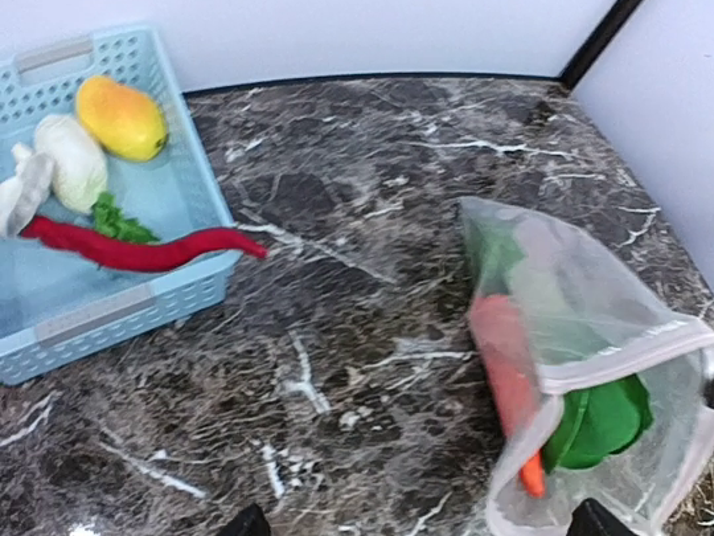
From the viewpoint of this photo, the long red toy pepper seen at <134, 257> is 27.5 cm away.
With respect to the gripper tips, the lateral displacement of the long red toy pepper seen at <134, 257> is 19.7 cm left.
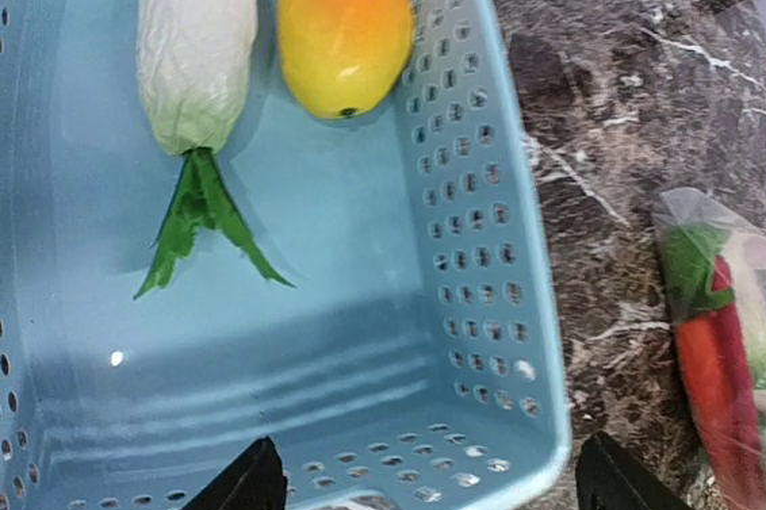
From the viewpoint of this photo, the green leaf seen at <203, 202> is 16.7 cm away.
With respect to the gripper tips, the lateral displacement of the yellow-orange vegetable seen at <344, 2> is 3.5 cm left.
